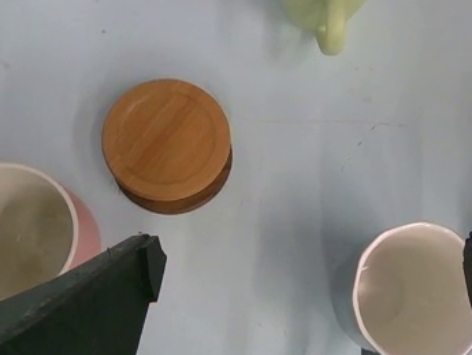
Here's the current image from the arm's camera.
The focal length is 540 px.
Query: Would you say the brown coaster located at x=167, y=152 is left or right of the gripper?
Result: left
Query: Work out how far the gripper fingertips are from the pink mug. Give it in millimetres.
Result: 287
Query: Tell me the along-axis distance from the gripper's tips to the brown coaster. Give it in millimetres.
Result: 180
